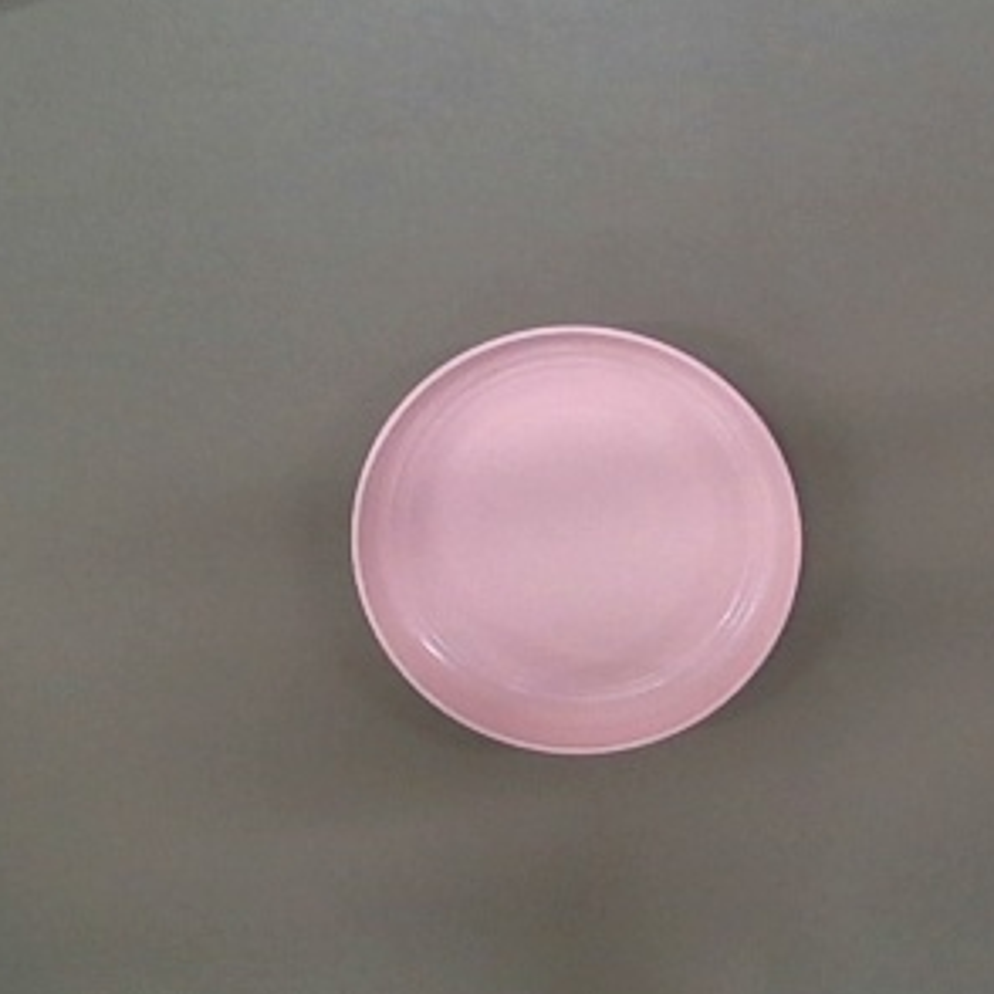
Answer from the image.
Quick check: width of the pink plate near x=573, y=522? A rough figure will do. 8 inches
